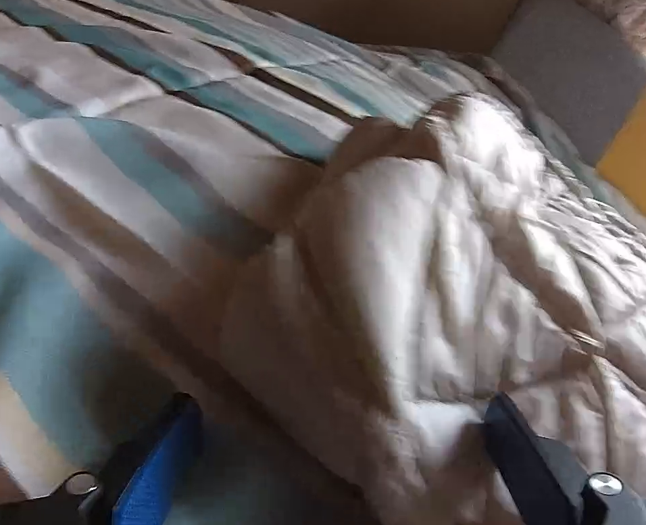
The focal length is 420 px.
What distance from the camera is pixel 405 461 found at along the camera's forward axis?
9.9 centimetres

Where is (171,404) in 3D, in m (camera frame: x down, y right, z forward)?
(0.037, -0.041, 0.103)

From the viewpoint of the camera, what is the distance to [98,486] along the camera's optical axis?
0.068m

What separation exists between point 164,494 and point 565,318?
0.134m

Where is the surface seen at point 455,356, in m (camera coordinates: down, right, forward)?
(0.027, 0.039, 0.117)

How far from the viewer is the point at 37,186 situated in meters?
0.157

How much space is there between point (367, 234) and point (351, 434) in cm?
5.6

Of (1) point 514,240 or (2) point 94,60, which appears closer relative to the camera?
(1) point 514,240

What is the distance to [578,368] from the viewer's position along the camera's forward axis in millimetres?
113

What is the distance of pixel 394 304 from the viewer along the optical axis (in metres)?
0.111

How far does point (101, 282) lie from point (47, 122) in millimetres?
121

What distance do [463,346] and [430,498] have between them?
0.046 metres

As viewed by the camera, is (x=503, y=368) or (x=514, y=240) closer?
(x=503, y=368)

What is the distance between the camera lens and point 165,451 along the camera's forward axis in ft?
0.290

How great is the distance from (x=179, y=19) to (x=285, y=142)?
243 millimetres

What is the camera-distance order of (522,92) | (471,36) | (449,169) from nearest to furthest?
1. (449,169)
2. (522,92)
3. (471,36)

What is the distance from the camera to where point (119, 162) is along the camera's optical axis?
0.611 feet

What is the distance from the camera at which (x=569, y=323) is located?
124mm

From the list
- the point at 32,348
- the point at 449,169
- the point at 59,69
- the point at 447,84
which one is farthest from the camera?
the point at 447,84

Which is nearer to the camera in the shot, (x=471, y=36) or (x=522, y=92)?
(x=522, y=92)

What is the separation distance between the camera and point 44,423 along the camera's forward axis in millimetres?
98

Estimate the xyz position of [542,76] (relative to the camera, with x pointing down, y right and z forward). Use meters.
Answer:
(-0.465, 0.523, 0.844)

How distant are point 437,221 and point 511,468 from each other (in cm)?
7.8
